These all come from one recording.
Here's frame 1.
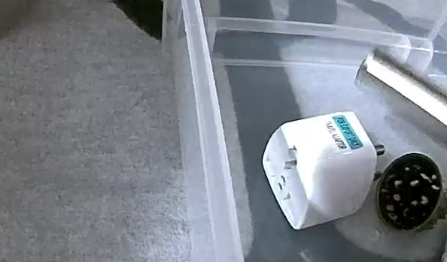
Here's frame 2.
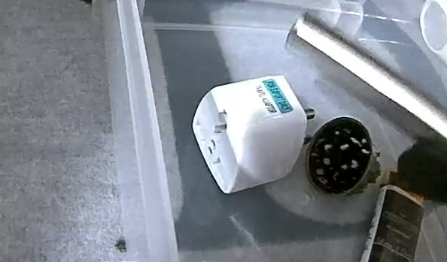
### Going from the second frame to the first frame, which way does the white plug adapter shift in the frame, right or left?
Right

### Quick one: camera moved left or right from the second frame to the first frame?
Left

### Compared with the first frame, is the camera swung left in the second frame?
No

